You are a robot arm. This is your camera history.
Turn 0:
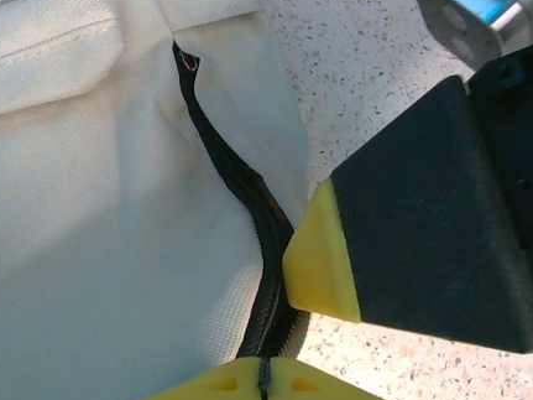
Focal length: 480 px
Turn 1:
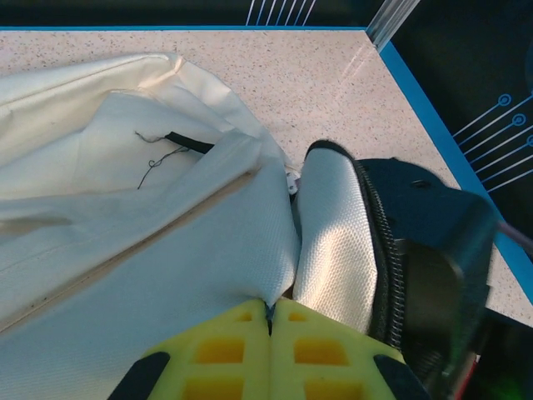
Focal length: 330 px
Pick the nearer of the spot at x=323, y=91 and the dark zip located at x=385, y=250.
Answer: dark zip located at x=385, y=250
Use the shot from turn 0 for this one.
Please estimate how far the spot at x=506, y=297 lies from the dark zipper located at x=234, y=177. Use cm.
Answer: 11.7
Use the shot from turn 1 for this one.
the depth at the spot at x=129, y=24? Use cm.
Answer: 44.4
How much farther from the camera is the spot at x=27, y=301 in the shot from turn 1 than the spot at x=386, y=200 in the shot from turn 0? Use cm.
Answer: 13.3
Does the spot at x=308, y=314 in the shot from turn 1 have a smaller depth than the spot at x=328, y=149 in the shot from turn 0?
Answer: yes
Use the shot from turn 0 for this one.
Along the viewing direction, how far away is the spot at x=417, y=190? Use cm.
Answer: 10.4
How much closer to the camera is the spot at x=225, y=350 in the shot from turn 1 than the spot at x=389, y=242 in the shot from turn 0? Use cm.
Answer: 3.4
